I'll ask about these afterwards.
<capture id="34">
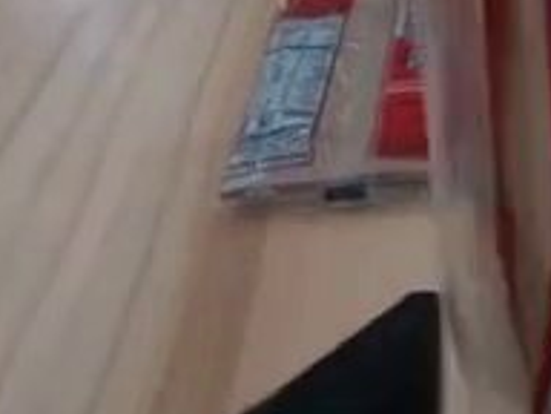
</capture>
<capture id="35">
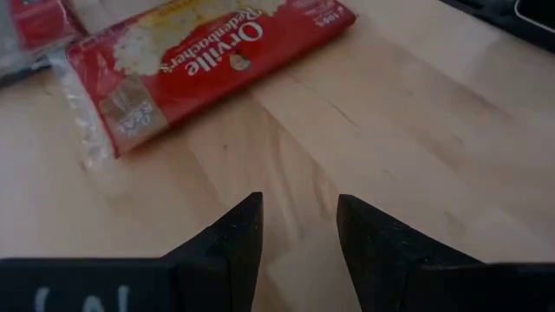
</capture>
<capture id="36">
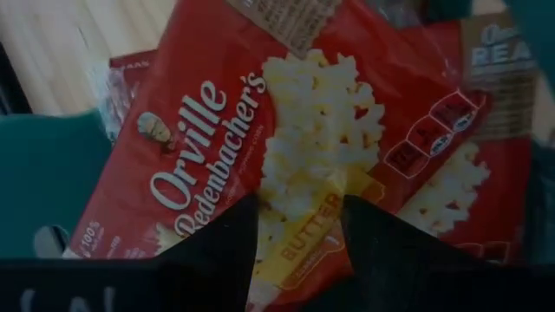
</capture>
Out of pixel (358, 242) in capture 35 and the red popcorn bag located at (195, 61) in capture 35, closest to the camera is pixel (358, 242) in capture 35.
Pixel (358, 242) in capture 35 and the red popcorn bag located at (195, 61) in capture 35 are 13 centimeters apart.
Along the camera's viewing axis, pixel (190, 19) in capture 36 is 10 centimeters out.
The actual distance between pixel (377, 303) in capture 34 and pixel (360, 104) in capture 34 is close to 10 centimeters.
